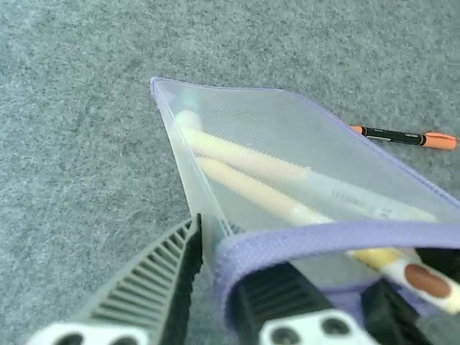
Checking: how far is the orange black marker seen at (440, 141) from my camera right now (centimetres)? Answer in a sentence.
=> The orange black marker seen at (440, 141) sits about 33.2 centimetres away.
